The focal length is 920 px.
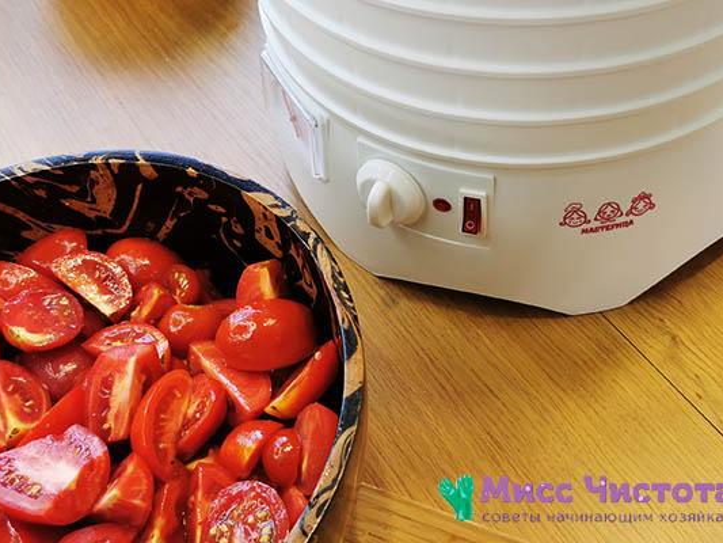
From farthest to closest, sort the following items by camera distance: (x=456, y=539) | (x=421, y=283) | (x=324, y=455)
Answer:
(x=421, y=283) > (x=456, y=539) > (x=324, y=455)

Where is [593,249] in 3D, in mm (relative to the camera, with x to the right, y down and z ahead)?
(134, -13, 533)

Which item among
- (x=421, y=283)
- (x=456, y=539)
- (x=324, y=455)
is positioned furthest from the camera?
(x=421, y=283)

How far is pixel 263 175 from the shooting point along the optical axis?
680mm

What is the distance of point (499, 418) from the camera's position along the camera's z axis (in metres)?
0.55

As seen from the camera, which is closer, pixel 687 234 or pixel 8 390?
pixel 8 390

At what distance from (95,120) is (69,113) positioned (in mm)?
23

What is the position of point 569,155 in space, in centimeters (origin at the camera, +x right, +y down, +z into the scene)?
(11, -6, 47)

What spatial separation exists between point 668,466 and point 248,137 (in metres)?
0.38

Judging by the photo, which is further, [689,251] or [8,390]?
[689,251]

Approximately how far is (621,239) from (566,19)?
0.17m

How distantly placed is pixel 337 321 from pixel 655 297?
277mm

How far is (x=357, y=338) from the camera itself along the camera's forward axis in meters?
0.40

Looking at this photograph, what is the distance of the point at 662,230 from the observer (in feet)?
1.78

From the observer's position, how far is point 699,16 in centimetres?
43

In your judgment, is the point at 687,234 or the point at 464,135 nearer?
the point at 464,135

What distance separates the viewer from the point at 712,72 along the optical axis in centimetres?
46

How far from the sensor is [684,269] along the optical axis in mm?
614

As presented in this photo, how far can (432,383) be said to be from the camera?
0.56 meters

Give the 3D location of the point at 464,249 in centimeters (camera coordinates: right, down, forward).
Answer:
(6, -1, 55)

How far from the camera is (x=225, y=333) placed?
0.45 metres

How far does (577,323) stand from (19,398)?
34cm

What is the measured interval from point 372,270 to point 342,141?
0.37 ft
